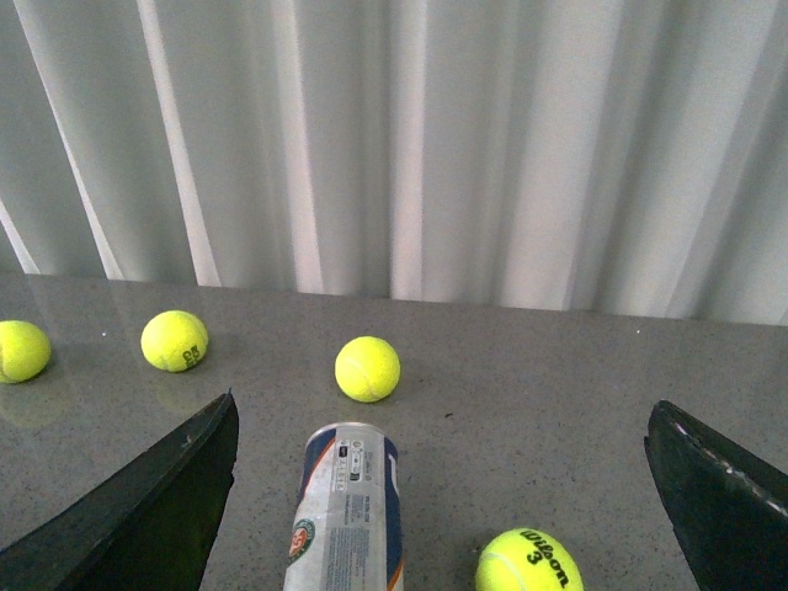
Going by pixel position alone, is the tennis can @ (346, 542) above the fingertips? No.
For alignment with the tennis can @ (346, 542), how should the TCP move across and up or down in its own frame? Left: 1.5 in, down: 8.4 in.
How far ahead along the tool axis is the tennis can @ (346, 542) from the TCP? Approx. 4.4 in.
